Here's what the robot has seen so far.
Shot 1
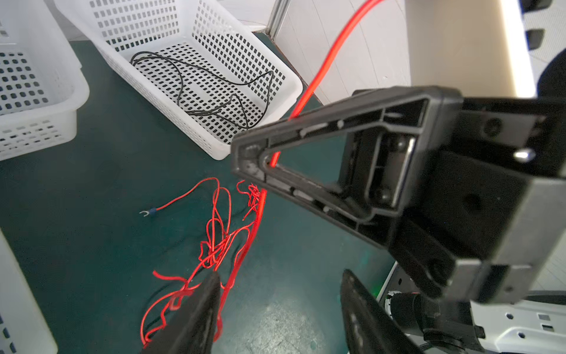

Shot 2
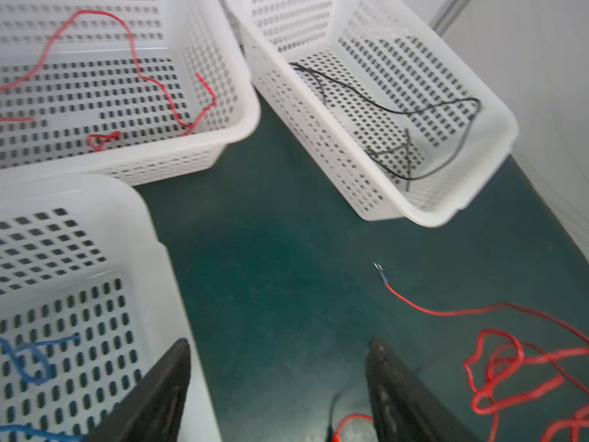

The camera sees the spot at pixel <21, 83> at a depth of 258mm.
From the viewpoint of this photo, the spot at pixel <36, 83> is 263mm away.
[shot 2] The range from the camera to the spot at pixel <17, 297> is 196mm.
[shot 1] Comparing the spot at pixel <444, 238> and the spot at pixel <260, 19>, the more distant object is the spot at pixel <260, 19>.
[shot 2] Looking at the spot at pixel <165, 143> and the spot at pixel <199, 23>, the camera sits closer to the spot at pixel <165, 143>.
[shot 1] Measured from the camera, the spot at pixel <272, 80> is 456mm away.
